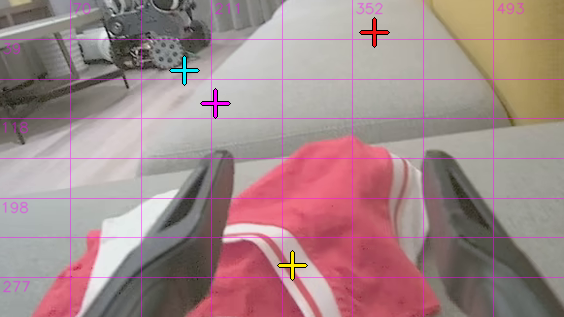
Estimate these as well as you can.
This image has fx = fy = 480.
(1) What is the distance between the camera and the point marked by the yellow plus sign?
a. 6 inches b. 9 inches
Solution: b
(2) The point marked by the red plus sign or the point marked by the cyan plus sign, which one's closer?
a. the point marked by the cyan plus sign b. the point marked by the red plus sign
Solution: b
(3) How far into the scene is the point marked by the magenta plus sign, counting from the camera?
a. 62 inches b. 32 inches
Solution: b
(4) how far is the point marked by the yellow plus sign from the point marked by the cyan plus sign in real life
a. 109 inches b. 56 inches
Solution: a
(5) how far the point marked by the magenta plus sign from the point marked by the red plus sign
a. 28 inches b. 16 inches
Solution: b
